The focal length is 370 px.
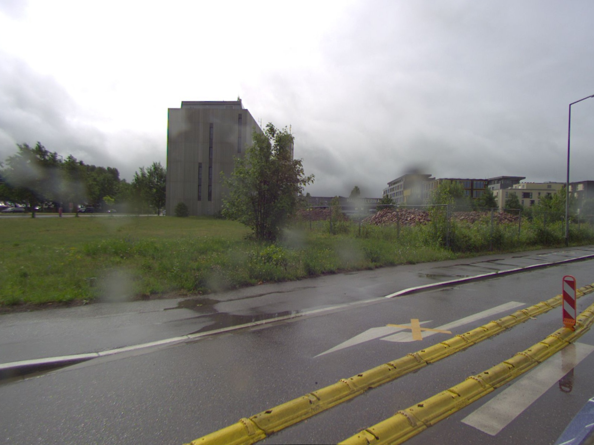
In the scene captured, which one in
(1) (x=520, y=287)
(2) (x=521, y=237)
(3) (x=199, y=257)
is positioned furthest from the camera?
(2) (x=521, y=237)

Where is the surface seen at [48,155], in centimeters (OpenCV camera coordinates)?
(-3589, -931, 5384)

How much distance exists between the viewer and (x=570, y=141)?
21.6m

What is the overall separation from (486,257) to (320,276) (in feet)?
27.3

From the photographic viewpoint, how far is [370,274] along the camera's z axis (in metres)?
9.23

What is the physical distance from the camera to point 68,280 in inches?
274

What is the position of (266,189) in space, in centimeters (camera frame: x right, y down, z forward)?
(-142, -150, 1751)

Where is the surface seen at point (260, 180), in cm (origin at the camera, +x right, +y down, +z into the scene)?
(-166, -188, 1697)

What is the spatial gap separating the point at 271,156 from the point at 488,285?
11.9 metres

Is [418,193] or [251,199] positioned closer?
[251,199]

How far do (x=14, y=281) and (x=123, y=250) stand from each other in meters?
4.12

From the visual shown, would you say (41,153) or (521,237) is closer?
(521,237)

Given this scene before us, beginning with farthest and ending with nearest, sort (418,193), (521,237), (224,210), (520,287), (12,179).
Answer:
(418,193)
(12,179)
(521,237)
(224,210)
(520,287)

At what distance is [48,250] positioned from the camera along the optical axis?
1249 centimetres

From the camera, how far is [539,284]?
8595 millimetres

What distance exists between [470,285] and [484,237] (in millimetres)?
8446

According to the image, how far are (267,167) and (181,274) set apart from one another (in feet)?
31.2

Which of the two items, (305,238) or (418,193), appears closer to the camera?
(305,238)

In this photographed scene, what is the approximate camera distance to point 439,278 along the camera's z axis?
8766 millimetres

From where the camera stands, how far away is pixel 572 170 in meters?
21.7

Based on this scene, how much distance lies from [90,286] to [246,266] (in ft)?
10.3

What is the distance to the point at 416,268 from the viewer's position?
10.5 meters

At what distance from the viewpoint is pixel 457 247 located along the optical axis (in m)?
14.6
